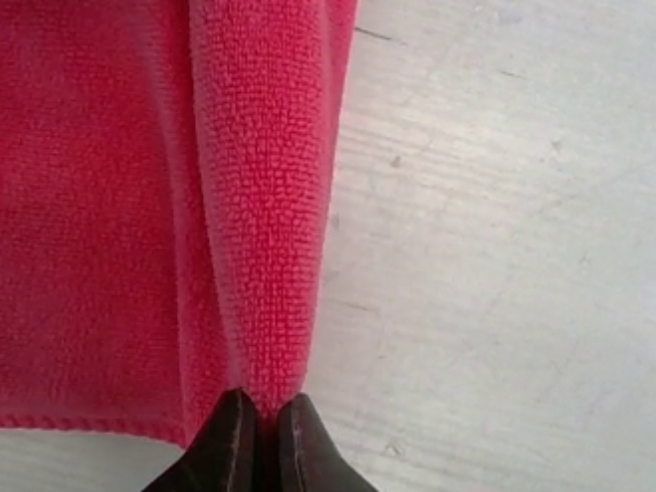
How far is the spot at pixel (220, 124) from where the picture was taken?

about 5.7 in

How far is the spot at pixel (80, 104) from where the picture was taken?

about 6.7 in

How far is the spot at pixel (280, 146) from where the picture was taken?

about 5.6 in

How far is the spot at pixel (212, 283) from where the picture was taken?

about 6.3 in

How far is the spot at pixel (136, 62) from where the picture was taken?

about 6.7 in

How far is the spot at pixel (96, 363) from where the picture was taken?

about 6.7 in

